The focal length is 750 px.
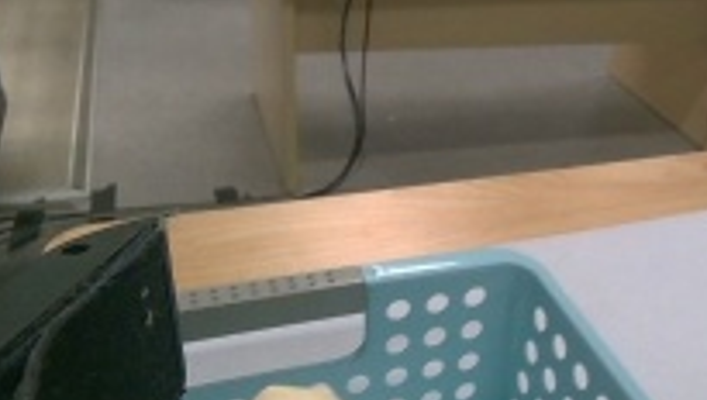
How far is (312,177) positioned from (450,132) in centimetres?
43.9

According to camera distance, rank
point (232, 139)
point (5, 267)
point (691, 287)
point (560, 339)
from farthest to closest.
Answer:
point (232, 139), point (5, 267), point (691, 287), point (560, 339)

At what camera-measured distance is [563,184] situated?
0.520 meters

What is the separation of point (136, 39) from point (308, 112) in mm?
773

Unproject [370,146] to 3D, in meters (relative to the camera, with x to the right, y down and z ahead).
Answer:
(0.052, -0.136, 1.952)

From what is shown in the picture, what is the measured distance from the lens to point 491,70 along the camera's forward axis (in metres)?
2.401

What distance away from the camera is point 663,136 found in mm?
2033

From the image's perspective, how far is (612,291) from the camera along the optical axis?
390 millimetres

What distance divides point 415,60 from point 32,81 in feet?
3.653

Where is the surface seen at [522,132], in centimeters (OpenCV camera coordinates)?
(47.0, -18.6, 203.4)

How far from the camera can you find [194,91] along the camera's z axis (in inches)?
87.60

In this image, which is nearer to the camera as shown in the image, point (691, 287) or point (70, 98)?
point (691, 287)

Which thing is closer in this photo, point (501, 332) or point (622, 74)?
point (501, 332)

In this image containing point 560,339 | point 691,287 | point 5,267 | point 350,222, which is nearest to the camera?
point 560,339

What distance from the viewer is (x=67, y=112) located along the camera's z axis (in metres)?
2.096

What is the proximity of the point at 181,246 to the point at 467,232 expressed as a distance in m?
0.170

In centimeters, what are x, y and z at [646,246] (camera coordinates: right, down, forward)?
(17.5, 2.8, 42.6)

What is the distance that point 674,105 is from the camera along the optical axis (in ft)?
6.835

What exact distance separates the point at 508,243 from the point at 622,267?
7.2cm

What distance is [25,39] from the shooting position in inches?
99.12

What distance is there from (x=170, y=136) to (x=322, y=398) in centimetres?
187.2

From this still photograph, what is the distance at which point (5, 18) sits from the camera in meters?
2.667

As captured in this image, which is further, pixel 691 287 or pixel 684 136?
pixel 684 136
